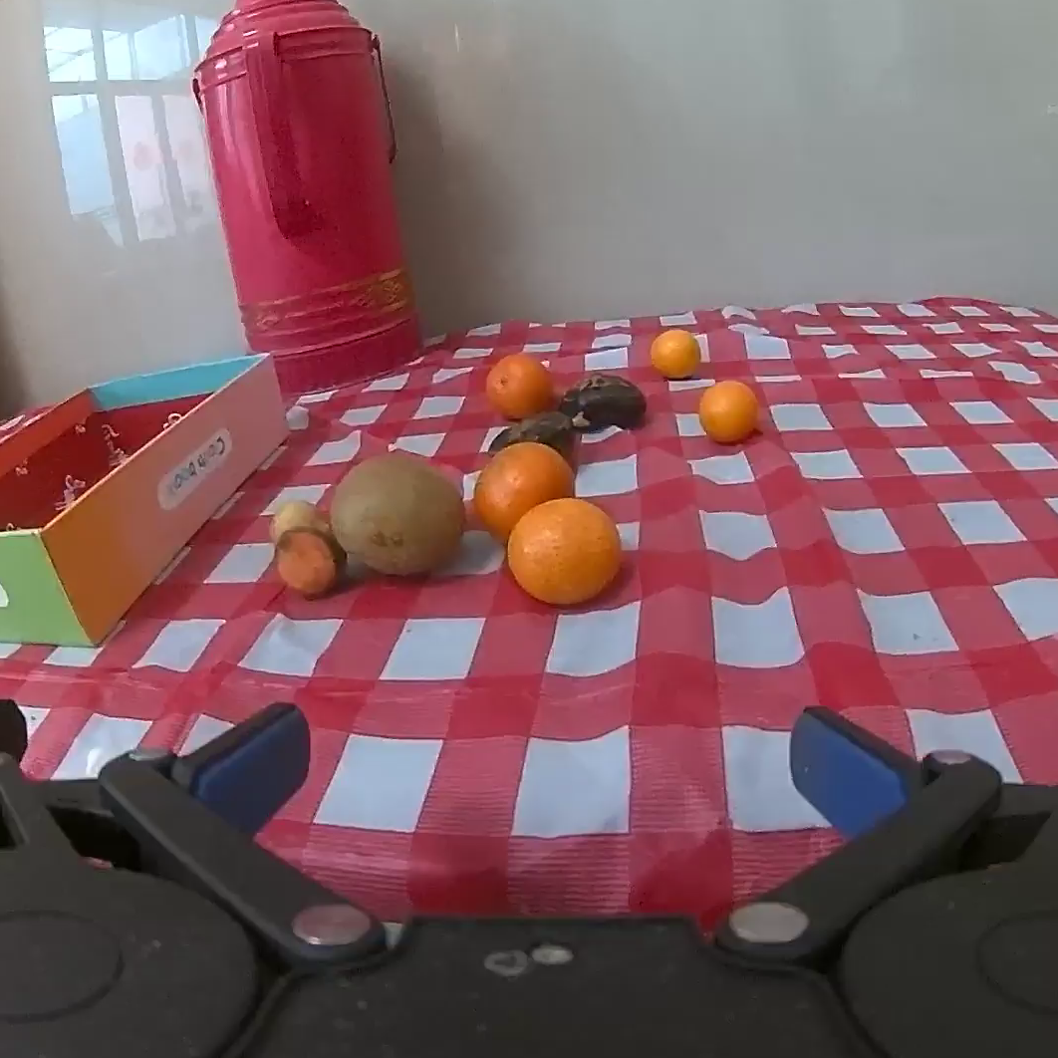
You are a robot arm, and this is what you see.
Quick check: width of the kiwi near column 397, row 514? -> Something like 0.053 meters.
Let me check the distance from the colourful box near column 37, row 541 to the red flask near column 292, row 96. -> Estimated: 0.373 meters.
